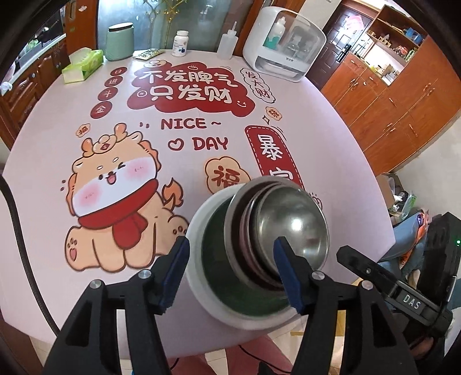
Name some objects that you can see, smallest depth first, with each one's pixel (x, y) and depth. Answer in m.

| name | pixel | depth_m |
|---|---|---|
| wooden cabinet | [360, 95] | 1.329 |
| wooden cabinet | [343, 78] | 1.456 |

